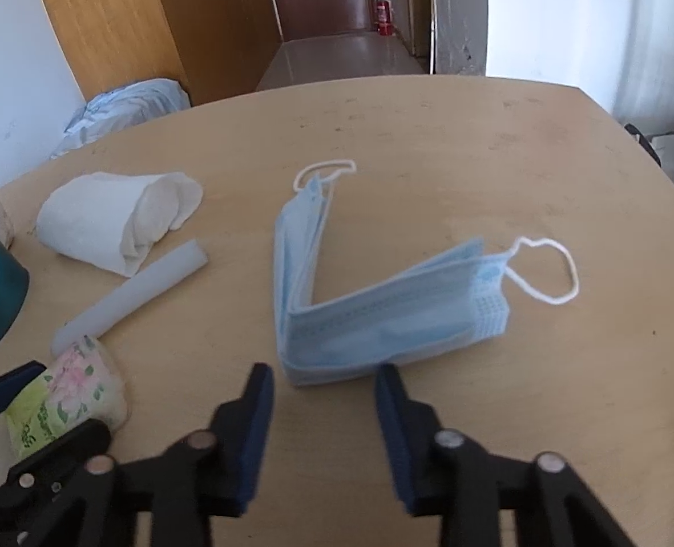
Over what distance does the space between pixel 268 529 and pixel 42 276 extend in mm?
246

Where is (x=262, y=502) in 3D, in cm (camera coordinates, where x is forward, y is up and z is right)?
(10.4, -8.2, -2.6)

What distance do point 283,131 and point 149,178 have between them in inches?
4.75

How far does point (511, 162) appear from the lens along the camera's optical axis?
20.8 centimetres

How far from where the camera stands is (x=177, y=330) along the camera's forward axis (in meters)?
0.155

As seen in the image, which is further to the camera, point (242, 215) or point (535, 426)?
point (242, 215)

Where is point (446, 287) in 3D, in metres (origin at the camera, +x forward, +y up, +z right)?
(0.121, -0.005, 0.039)

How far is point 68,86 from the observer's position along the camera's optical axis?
1.112 metres

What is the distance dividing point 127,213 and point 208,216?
0.174ft

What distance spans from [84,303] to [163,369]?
88 mm

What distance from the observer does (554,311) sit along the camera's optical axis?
13.8cm

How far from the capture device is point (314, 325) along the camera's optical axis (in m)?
0.122

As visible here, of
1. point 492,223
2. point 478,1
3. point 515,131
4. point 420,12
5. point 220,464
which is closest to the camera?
point 220,464

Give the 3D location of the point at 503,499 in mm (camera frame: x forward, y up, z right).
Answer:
(63, -53, 40)

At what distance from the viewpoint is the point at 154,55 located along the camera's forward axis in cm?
115.8

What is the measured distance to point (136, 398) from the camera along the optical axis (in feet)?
0.440

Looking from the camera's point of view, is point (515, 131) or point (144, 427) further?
point (515, 131)

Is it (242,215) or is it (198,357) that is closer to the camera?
(198,357)

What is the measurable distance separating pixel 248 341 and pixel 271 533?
8.2 cm

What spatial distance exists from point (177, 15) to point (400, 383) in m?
1.709

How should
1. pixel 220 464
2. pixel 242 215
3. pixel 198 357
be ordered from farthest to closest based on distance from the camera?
pixel 242 215, pixel 198 357, pixel 220 464

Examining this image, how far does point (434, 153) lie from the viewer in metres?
0.220

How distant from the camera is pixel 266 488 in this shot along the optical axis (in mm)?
107
